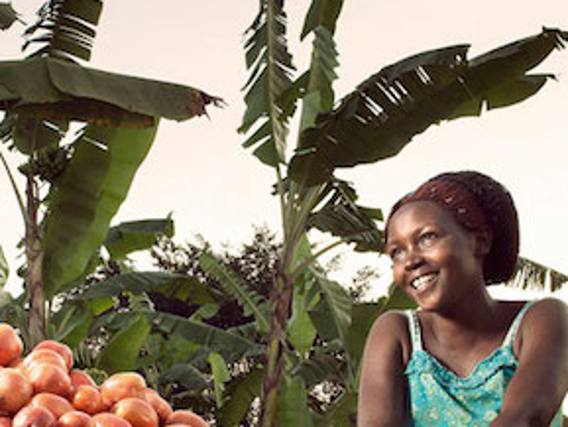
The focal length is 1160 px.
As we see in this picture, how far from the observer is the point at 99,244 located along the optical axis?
763 centimetres

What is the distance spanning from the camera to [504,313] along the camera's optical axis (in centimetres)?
277

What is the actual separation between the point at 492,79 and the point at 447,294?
391cm

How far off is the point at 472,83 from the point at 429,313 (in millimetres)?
3826

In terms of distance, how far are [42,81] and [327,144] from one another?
5.52 ft

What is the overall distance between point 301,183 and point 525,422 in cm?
472

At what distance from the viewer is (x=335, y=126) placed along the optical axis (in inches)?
257

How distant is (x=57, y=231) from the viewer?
7.51 m

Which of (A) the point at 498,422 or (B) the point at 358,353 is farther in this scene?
(B) the point at 358,353

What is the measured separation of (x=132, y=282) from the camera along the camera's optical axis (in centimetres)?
954

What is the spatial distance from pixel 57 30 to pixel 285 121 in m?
1.68

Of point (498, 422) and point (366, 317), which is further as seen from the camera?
point (366, 317)

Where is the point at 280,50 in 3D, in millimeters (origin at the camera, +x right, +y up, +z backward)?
(-35, 1142, -8317)

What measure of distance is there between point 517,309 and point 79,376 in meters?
1.13

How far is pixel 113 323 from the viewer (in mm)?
11690

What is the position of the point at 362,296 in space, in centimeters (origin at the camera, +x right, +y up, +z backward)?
(170, -181, -2540)

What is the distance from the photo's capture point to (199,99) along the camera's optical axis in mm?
6098

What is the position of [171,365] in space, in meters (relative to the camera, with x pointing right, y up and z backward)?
(-1.12, -1.52, -11.53)

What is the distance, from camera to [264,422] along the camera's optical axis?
7.30m

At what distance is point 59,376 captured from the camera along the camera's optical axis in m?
1.96
